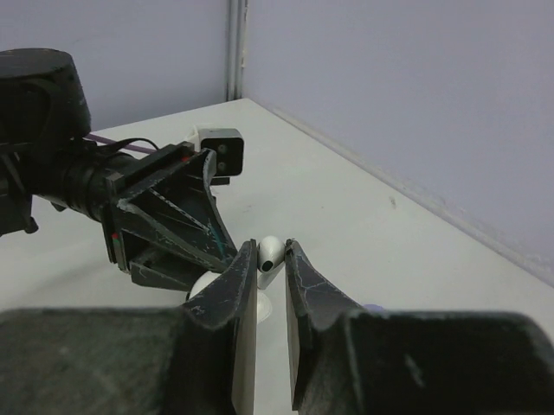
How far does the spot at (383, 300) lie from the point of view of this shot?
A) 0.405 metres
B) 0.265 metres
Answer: A
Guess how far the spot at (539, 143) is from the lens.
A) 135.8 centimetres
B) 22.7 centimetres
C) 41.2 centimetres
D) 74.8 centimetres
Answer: C
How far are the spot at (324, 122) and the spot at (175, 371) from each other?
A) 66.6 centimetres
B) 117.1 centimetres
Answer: A
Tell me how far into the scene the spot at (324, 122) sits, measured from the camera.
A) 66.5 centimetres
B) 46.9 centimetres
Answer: A
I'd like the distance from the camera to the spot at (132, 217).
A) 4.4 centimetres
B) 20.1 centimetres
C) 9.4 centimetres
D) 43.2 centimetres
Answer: B
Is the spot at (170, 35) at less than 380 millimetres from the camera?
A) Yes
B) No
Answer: B
